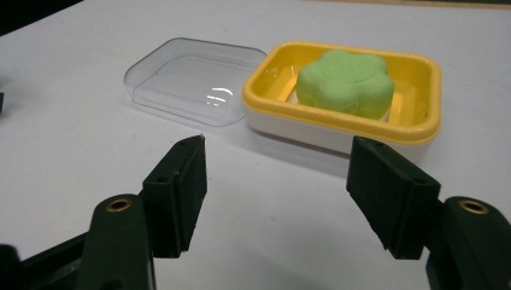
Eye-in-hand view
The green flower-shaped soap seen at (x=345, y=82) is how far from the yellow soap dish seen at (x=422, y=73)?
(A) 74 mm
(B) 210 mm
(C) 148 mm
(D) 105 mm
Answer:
A
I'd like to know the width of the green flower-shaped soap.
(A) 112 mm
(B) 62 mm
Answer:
B
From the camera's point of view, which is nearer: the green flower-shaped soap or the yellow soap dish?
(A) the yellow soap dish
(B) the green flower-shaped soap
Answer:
B
